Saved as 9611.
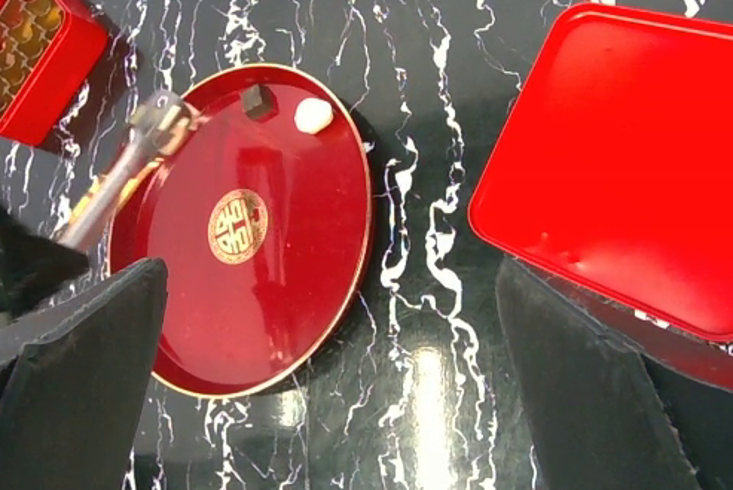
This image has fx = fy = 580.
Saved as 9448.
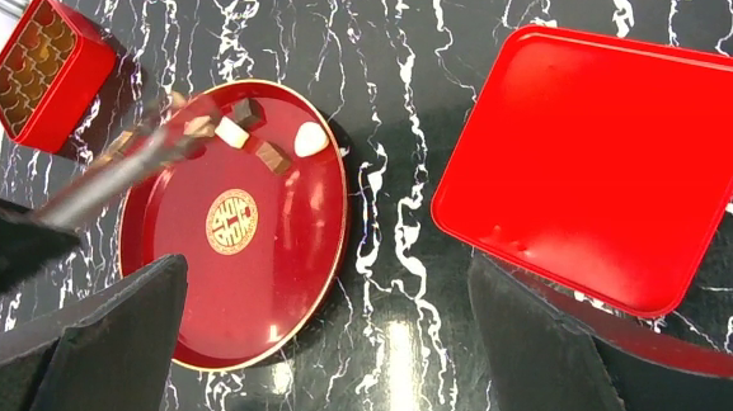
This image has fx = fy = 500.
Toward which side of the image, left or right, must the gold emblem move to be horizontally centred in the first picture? right
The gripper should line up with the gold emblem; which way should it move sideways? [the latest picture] left
